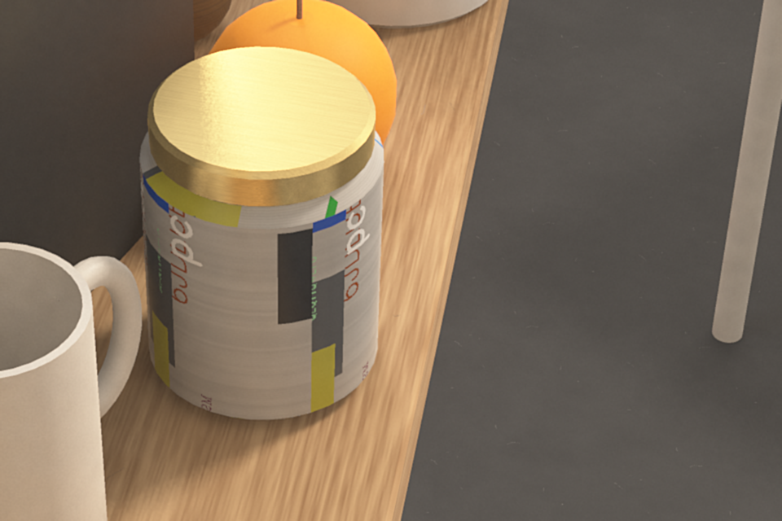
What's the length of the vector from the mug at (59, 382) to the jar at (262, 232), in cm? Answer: Approximately 9.4 centimeters
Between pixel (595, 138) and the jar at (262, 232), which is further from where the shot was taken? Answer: Pixel (595, 138)
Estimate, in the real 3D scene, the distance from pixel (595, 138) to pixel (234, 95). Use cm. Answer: Approximately 158.7 centimeters
